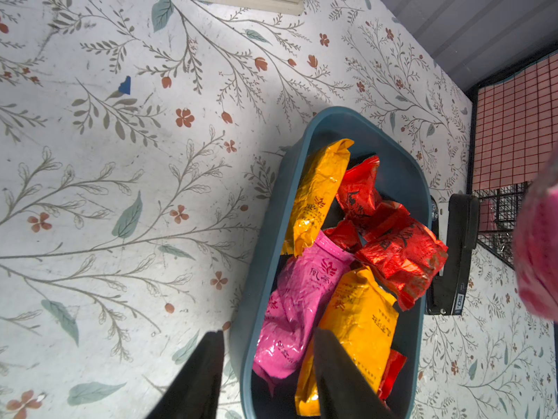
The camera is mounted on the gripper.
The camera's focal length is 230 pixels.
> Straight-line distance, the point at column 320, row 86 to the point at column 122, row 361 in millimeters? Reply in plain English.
approx 316 mm
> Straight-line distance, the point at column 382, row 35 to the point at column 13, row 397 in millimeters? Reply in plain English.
approx 528 mm
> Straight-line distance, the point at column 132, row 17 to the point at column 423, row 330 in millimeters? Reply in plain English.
approx 459 mm
